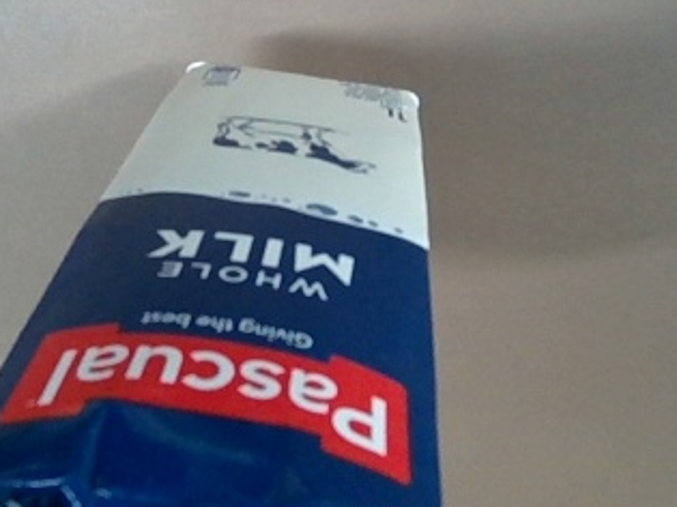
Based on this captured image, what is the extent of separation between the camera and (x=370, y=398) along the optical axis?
0.120 meters

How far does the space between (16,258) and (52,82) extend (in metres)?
0.079

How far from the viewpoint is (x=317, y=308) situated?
13.5cm

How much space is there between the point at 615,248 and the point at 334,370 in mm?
239

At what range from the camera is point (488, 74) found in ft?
1.007

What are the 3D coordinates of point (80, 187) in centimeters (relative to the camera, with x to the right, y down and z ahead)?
(-10.4, -2.6, 32.7)

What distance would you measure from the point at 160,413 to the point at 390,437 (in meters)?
0.031

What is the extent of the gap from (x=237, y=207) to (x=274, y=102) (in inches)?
2.22

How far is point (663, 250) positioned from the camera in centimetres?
33.5

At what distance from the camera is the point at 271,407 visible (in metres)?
0.114

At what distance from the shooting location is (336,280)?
5.61 inches

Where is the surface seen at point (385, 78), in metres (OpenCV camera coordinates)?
(0.017, -0.065, 0.308)

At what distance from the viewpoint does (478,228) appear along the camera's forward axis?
332 millimetres

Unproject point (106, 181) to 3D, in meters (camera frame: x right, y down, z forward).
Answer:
(-0.093, -0.029, 0.325)

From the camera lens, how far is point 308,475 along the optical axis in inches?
4.14

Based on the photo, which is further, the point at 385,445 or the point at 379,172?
the point at 379,172

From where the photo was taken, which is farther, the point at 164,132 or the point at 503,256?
the point at 503,256

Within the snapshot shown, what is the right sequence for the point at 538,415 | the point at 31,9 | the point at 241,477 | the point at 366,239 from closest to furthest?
the point at 241,477
the point at 366,239
the point at 31,9
the point at 538,415

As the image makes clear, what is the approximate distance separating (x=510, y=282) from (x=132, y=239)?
0.719 feet

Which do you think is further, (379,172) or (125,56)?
(125,56)

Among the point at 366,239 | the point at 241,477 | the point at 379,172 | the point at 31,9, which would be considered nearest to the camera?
the point at 241,477

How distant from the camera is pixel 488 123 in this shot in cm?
31.5

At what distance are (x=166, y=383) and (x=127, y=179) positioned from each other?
0.068m
